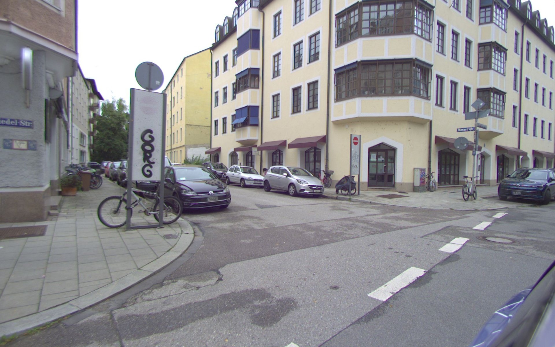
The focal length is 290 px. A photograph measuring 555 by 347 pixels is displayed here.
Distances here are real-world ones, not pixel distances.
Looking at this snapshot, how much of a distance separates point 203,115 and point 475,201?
38555 millimetres

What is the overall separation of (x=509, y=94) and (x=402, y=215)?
76.6 feet

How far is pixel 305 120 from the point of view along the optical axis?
795 inches

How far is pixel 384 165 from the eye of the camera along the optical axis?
16.5m

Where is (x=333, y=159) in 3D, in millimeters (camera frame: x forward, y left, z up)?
(17944, -3748, 666)

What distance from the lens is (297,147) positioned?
68.6 ft

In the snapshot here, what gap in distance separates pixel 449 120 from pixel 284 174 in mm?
11852

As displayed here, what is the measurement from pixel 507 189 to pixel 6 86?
746 inches

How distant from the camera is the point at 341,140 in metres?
17.4

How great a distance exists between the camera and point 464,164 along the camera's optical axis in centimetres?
2032

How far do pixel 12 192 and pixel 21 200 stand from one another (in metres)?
0.23

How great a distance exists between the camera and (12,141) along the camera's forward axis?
604 cm

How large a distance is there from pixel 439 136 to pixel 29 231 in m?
19.2

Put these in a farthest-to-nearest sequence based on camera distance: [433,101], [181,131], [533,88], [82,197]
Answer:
[181,131]
[533,88]
[433,101]
[82,197]

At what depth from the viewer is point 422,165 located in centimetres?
1663

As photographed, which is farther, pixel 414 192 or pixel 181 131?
pixel 181 131

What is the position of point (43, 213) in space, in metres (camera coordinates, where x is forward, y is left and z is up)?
(6.37, 5.11, -0.93)

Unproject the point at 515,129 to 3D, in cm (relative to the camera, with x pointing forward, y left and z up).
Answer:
(2535, -2137, 344)

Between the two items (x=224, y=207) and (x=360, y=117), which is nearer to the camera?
(x=224, y=207)

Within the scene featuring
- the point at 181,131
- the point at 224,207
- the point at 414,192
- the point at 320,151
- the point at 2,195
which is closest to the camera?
the point at 2,195

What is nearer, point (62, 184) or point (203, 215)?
point (203, 215)

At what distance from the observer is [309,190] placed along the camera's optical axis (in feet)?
44.2

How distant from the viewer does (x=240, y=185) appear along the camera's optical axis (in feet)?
65.3
